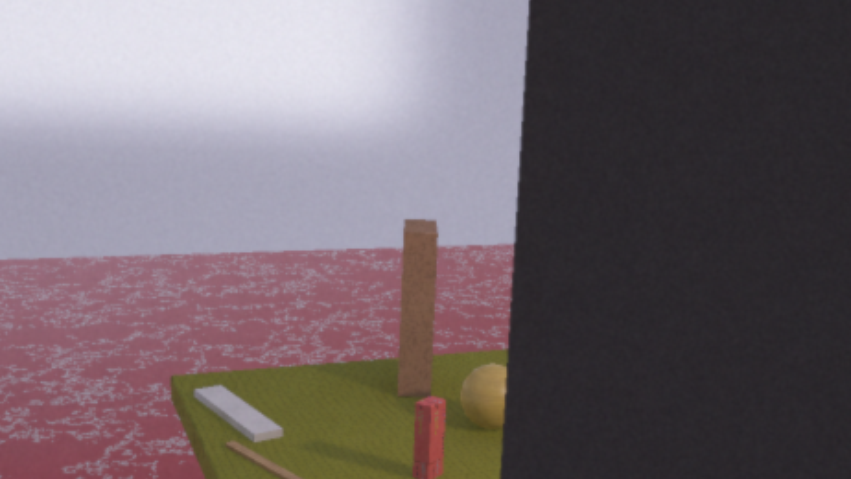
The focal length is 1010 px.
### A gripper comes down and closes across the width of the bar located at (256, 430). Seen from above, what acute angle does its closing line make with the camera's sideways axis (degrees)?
34°

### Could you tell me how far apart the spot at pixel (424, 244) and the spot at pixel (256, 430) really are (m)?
0.258 m

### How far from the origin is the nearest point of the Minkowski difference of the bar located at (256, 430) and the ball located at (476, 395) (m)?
0.177 m

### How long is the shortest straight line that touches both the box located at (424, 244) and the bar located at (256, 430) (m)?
0.158 m

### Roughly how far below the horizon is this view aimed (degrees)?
10°

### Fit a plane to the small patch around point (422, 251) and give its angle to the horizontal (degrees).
90°

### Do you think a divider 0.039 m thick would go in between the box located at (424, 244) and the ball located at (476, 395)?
yes

